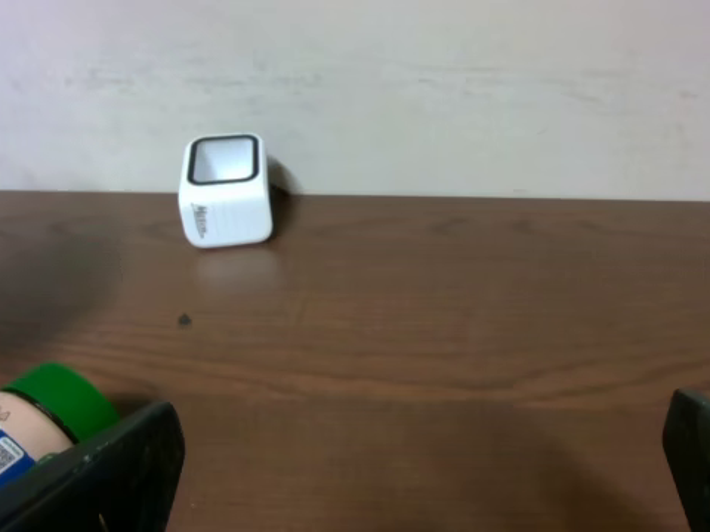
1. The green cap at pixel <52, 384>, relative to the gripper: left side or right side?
left
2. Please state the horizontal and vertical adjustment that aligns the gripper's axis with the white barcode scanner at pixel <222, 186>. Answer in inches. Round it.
8 inches to the left; 2 inches down
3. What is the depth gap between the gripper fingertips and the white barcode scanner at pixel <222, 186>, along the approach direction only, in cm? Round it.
39 centimetres
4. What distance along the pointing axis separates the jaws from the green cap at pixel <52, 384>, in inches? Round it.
5 inches
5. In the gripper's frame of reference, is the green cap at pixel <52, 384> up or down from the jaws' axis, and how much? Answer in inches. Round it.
3 inches down
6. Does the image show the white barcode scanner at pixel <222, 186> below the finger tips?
no
